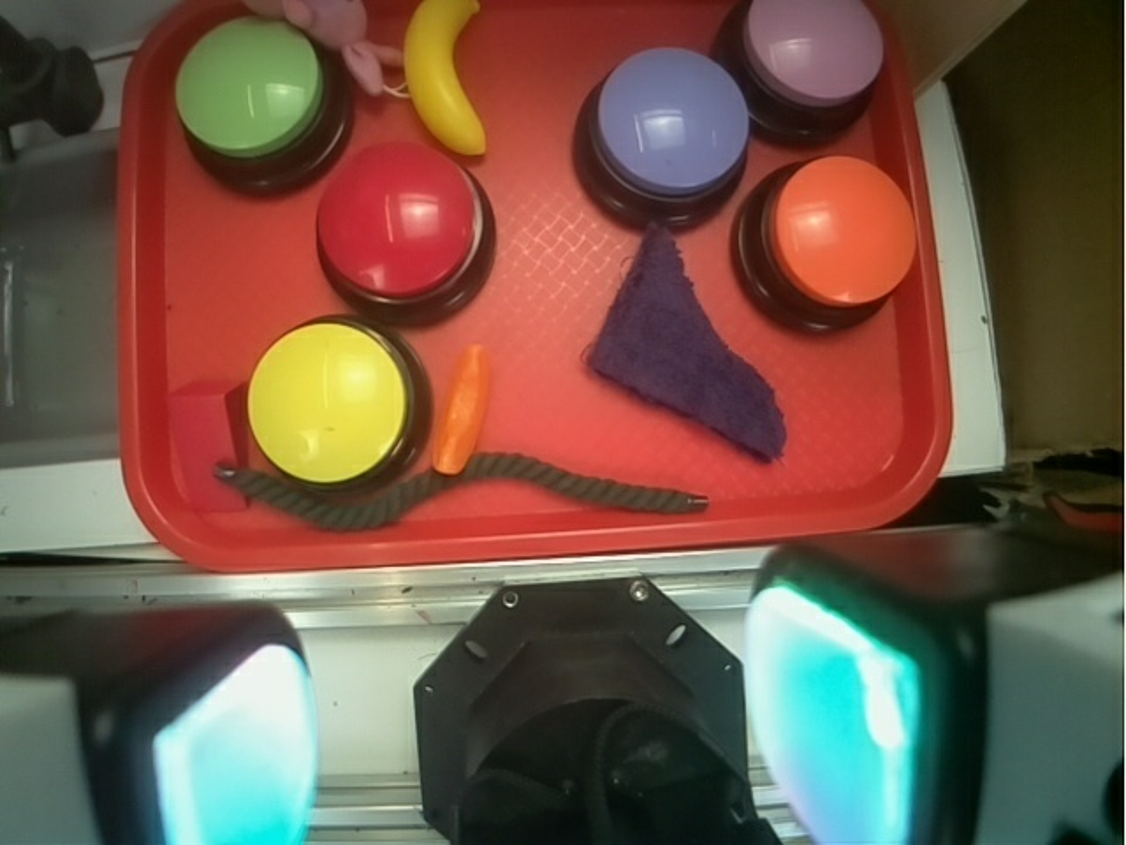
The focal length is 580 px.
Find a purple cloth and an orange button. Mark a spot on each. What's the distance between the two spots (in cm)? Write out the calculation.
Purple cloth: pixel (658, 347), depth ≈ 27.0 cm
Orange button: pixel (841, 233), depth ≈ 25.4 cm
Difference across the image ≈ 9.5 cm
Depth difference = 27.0 − 25.4 = 1.6 cm
Total distance = √(difference across the image² + depth difference²) = √(9.5² + 1.6²) = 9.6 cm
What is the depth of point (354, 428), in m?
0.256
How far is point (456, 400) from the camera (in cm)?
26.7
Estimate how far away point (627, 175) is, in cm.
26.1
